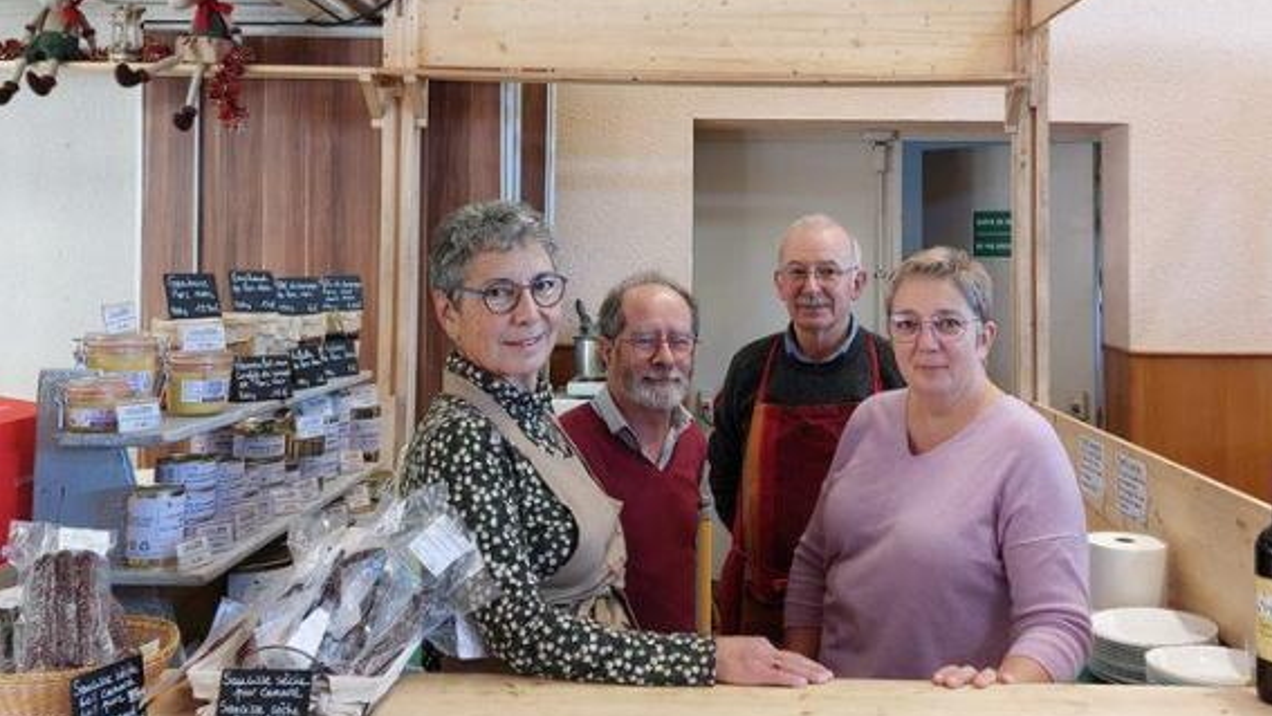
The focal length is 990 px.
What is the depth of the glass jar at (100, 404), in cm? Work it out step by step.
Endpoints: (63, 397), (130, 397)
Physical size ≈ 12.5 cm
Size in pixels = 130 − 63 = 67 px
Distance from the camera = focal length × physical size ÷ size in pixels = 990 × 12.5 ÷ 67 = 184.7 cm
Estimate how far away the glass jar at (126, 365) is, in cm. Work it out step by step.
Endpoints: (79, 360), (160, 360)
Physical size ≈ 15.7 cm
Size in pixels = 160 − 79 = 81 px
Distance from the camera = focal length × physical size ÷ size in pixels = 990 × 15.7 ÷ 81 = 191.9 cm
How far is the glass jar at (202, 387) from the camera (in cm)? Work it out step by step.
Endpoints: (165, 385), (230, 385)
Physical size ≈ 13.8 cm
Size in pixels = 230 − 165 = 65 px
Distance from the camera = focal length × physical size ÷ size in pixels = 990 × 13.8 ÷ 65 = 210.2 cm
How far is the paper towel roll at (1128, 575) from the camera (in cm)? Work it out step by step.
Endpoints: (1089, 570), (1169, 570)
Physical size ≈ 17.3 cm
Size in pixels = 1169 − 1089 = 80 px
Distance from the camera = focal length × physical size ÷ size in pixels = 990 × 17.3 ÷ 80 = 214.1 cm
